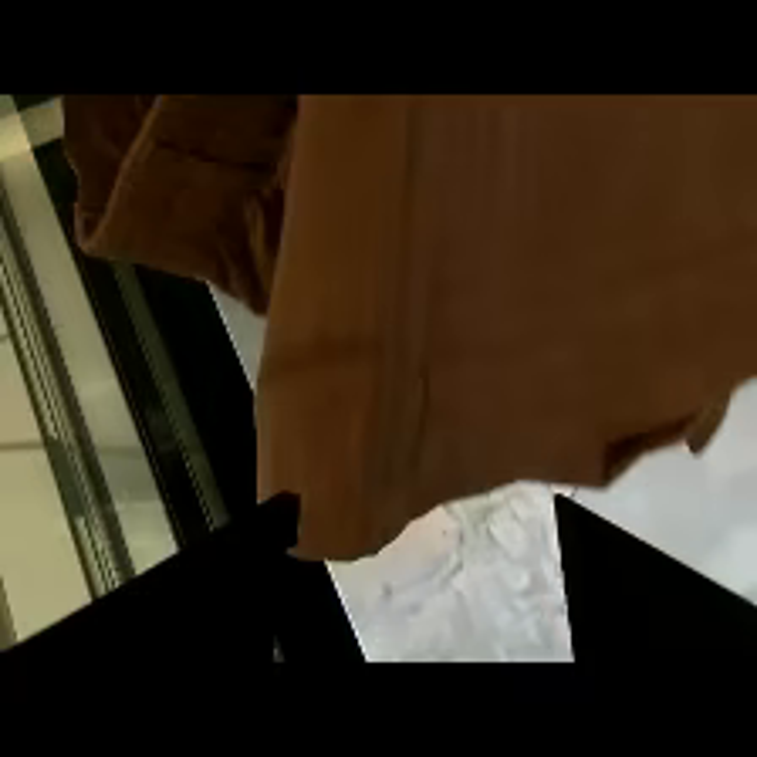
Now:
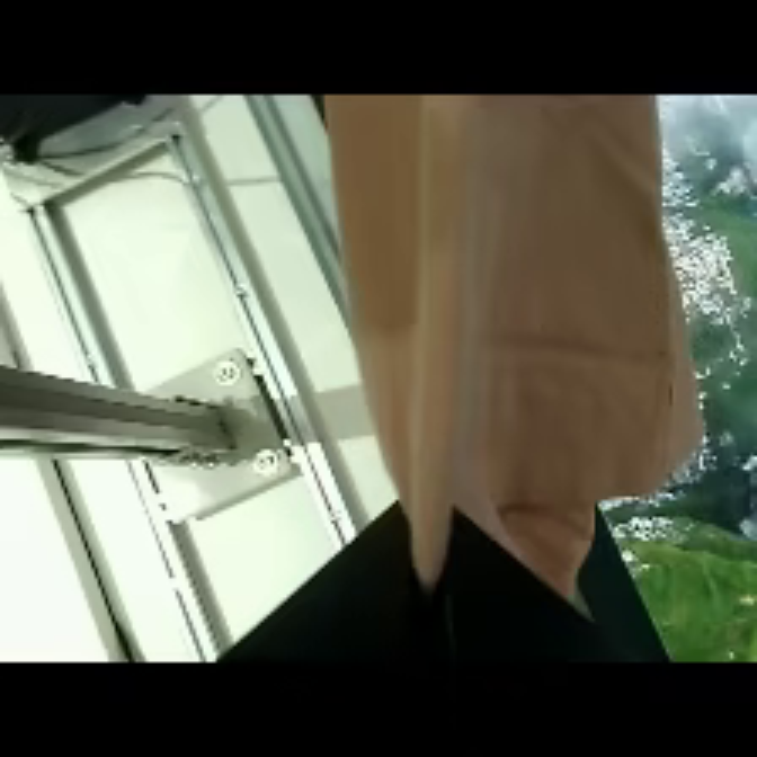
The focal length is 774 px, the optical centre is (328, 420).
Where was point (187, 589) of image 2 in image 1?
out of view
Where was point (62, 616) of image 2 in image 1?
out of view
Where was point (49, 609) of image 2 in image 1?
out of view
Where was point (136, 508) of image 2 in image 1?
out of view
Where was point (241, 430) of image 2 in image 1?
out of view
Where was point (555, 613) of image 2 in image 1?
on the gripper
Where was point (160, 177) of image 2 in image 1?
out of view
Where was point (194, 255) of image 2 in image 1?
out of view
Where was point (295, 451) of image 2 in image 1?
out of view
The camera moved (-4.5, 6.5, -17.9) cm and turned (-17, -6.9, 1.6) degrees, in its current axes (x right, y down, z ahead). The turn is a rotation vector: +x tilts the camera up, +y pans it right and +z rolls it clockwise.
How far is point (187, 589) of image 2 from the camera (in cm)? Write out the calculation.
In image 1: out of view, so can't triangulate
Depth ≈ 56.3 cm
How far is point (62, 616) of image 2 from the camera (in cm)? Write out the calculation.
In image 1: out of view, so can't triangulate
Depth ≈ 58.3 cm
